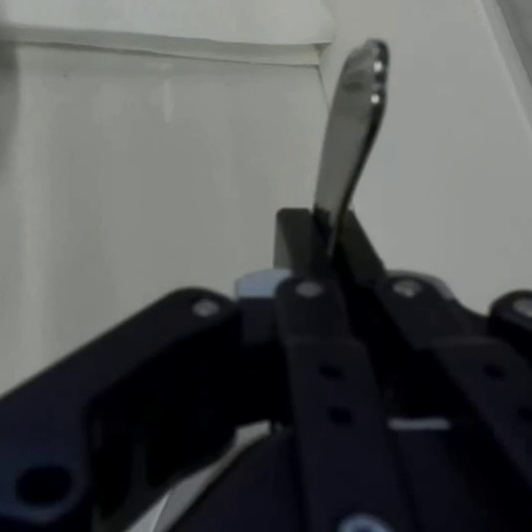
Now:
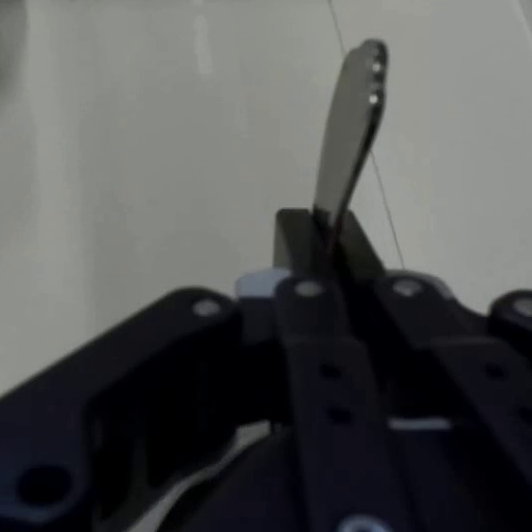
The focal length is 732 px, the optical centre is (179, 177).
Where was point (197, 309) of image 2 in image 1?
on the gripper
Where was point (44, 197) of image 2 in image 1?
[33, 295]
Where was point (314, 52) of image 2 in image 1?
[308, 136]
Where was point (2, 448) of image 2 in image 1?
on the gripper
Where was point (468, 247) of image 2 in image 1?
hidden
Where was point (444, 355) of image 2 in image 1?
on the gripper
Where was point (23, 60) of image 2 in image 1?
[15, 140]
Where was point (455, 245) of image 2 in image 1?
hidden
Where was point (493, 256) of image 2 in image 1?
hidden
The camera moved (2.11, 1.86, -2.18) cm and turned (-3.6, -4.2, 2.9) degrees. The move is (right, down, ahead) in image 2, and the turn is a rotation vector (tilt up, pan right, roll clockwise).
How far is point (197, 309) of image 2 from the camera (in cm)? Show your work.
Same point in image 1: it moves with the camera, so can't triangulate
Depth ~ 12.0 cm
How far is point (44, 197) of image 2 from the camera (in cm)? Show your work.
Same point in image 1: (33, 295)
Lens distortion: small
Corrected for the turn = (33, 295) rotated by (3.6, 4.2, -2.9) degrees = (94, 253)
Parallax in y = 253 - 197 = 56 px
Pixels from centre = 253 - 177 = 76 px
Depth = (focal length * move down - pixels from centre * move ahead) / parallax = (732 * 1.86 - 76 * (-2.18)) / 56 = (1361.52 - (-165.68)) / 56 = 1527.2 / 56 = 27.3 cm
